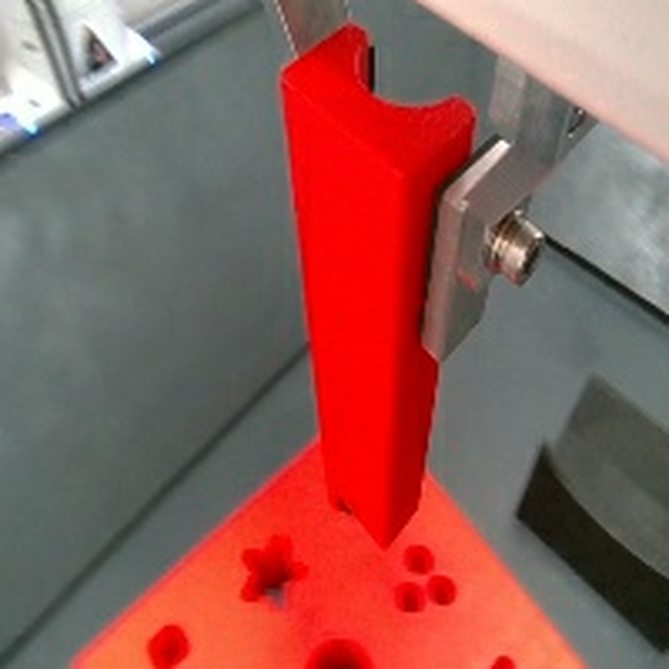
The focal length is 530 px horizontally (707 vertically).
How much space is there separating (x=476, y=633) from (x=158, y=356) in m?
0.277

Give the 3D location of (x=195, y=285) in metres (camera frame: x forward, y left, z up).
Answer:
(0.432, 0.112, 0.029)

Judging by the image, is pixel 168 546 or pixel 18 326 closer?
pixel 18 326

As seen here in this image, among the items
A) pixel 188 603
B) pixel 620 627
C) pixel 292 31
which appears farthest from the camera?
pixel 620 627

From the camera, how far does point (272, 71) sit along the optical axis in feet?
1.554

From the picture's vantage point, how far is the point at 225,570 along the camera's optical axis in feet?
1.094

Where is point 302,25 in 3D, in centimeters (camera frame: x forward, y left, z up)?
(13.2, 0.8, 5.7)

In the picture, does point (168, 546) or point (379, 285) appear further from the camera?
point (168, 546)

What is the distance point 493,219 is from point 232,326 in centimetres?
35.4

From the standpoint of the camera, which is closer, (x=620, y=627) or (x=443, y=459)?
(x=620, y=627)

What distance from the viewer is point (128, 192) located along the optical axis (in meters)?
0.409

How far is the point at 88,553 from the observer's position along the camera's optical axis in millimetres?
383

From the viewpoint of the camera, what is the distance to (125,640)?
0.314 metres

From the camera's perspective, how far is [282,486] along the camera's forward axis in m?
0.362

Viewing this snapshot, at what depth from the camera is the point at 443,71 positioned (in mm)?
576

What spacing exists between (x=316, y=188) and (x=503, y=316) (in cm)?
39.5

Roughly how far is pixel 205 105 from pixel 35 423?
226 mm

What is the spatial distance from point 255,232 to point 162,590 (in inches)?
9.16

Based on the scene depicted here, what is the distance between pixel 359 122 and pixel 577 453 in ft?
1.199

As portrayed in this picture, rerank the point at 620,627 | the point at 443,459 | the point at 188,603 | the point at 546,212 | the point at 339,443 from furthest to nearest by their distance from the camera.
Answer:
the point at 546,212, the point at 443,459, the point at 620,627, the point at 188,603, the point at 339,443

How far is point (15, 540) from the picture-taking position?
36.1cm

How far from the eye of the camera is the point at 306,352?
1.602 feet

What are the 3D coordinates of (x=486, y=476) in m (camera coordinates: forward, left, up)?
(0.415, -0.123, -0.086)
